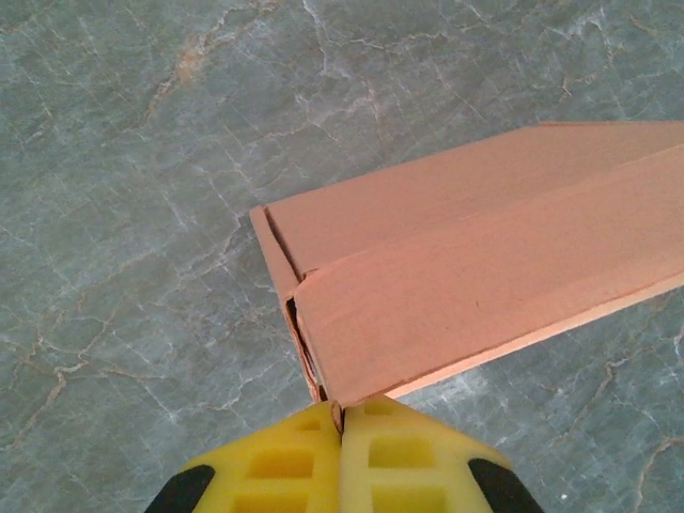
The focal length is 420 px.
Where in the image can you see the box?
[470,267]

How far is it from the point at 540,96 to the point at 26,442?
304mm

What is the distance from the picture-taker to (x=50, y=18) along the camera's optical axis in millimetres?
178

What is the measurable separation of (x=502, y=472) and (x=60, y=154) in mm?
205

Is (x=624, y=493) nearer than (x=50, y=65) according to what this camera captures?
No

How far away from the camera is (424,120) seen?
212 mm

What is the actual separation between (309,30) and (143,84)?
80mm

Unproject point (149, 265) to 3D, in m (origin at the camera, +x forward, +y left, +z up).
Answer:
(0.193, 0.087, -0.004)

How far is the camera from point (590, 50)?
225 millimetres

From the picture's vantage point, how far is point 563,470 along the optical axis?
0.798 ft

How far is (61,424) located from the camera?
19.2cm

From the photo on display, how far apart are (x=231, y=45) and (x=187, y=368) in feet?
0.500

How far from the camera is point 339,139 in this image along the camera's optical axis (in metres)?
0.204

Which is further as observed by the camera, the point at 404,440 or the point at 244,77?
the point at 244,77

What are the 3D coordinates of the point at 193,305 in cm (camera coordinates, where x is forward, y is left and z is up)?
(19.8, 6.7, -2.2)

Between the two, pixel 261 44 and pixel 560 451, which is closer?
pixel 261 44

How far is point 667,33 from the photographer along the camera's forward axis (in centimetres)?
23.3

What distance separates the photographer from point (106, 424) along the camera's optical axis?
0.195 meters
